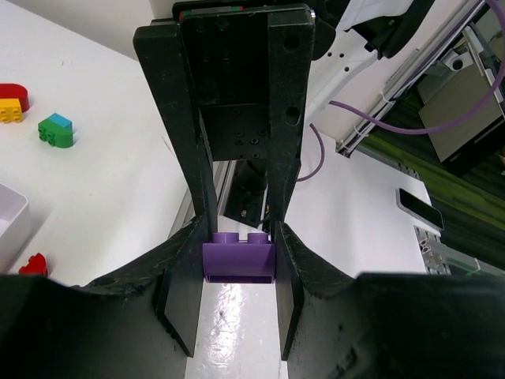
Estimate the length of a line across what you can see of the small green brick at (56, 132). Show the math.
True size ≈ 3.4 cm
Edge pixels: (50, 144), (60, 126)
Apparent size = sqrt((60 - 50)^2 + (144 - 126)^2) = 21 px
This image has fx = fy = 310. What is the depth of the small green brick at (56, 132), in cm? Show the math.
Depth = focal length * true size / apparent size = 310 * 3.4 / 21 = 50.2 cm
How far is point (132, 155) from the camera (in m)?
0.57
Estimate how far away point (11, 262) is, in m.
0.39
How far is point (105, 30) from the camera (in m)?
0.74
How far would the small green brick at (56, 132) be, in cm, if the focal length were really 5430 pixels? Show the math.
Depth = focal length * true size / apparent size = 5430 * 3.4 / 21 = 879.1 cm
